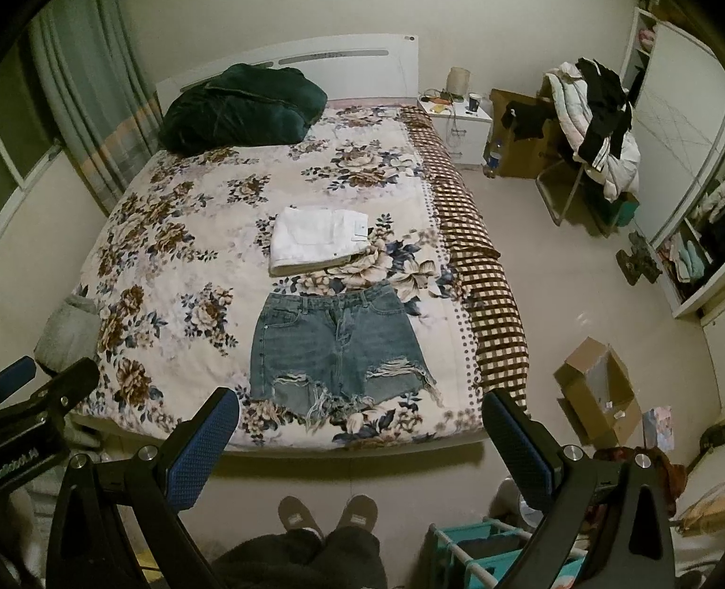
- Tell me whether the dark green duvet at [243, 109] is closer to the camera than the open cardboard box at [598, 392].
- No
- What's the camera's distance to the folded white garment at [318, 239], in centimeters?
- About 88.7 cm.
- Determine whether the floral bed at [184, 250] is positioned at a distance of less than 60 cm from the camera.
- No
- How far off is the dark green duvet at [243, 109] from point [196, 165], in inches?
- Around 15.1 in, point to point.
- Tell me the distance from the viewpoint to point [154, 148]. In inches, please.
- I'd estimate 62.2 in.
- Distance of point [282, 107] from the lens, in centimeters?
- Approximately 125.7 cm.
